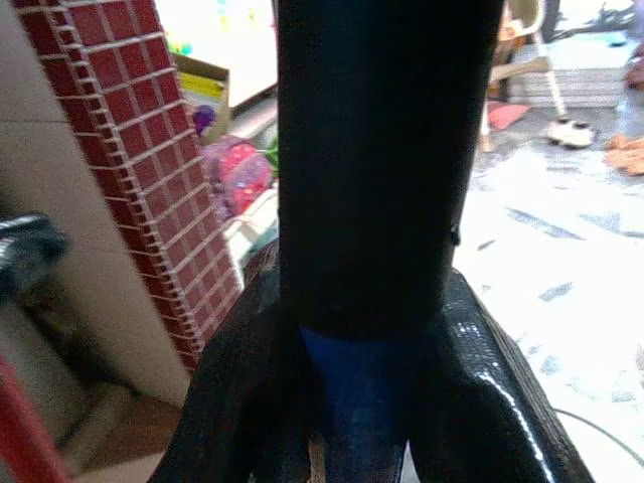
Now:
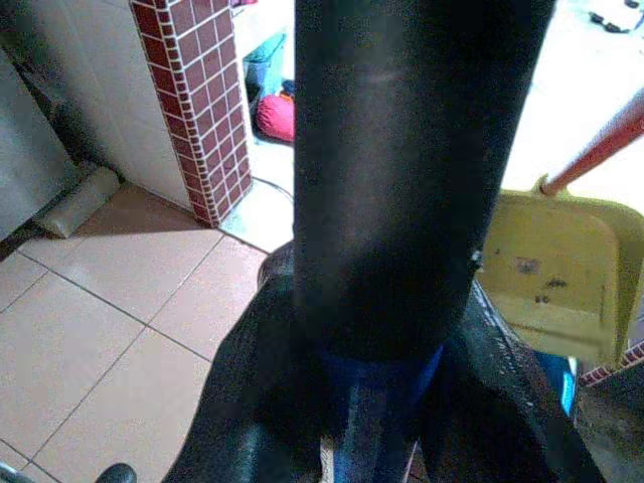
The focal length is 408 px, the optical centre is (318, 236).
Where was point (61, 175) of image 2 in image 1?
[70, 406]
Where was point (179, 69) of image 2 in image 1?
[175, 295]
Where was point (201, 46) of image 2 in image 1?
[195, 268]
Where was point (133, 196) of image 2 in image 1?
[146, 411]
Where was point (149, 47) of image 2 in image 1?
[146, 281]
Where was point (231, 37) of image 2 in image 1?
[223, 250]
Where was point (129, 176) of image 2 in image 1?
[139, 386]
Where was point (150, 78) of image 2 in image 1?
[150, 305]
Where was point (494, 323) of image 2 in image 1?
on the gripper
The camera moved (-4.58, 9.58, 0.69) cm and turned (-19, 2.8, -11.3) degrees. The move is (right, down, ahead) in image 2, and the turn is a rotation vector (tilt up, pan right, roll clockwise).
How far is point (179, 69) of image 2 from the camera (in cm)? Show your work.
In image 1: (175, 295)
Lens distortion: small
Without the rotation = (175, 295) rotated by (19, -2.8, 11.3) degrees = (154, 126)
Parallax in y = 126 - 69 = 57 px
Pixels from centre = 126 - 236 = -110 px
Depth = (focal length × move down - pixels from centre × move ahead) / parallax = (408 × 9.58 - (-110) × 0.69) / 57 = (3908.64 - (-75.9)) / 57 = 3984.54 / 57 = 69.9 cm
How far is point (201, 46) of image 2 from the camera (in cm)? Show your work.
In image 1: (195, 268)
Lens distortion: small
Without the rotation = (195, 268) rotated by (19, -2.8, 11.3) degrees = (177, 102)
Parallax in y = 102 - 46 = 56 px
Pixels from centre = 102 - 236 = -134 px
Depth = (focal length × move down - pixels from centre × move ahead) / parallax = (408 × 9.58 - (-134) × 0.69) / 56 = (3908.64 - (-92.46)) / 56 = 4001.1 / 56 = 71.4 cm
